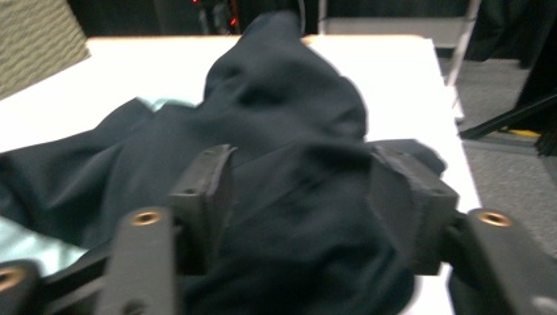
Looking at this photo, is the point at (x=162, y=84) or the point at (x=355, y=213) farther from where the picture was taken? Reply in plain English.
Answer:
My answer is the point at (x=162, y=84).
I need to know which is nearer the camera, the point at (x=333, y=28) or the point at (x=74, y=85). Reply in plain English.
Answer:
Pretty sure it's the point at (x=74, y=85).
What's the camera depth reading for the point at (x=65, y=45)? Measure in inches. Reply in plain English.
Answer:
Close to 20 in.
Quick one: depth of the point at (x=330, y=235)? Measure in inches. Reply in plain English.
Answer:
About 6 in.
I want to know how far the point at (x=541, y=158) is from the camera. Measure in inches. Reply in plain English.
Answer:
Its depth is about 46 in.
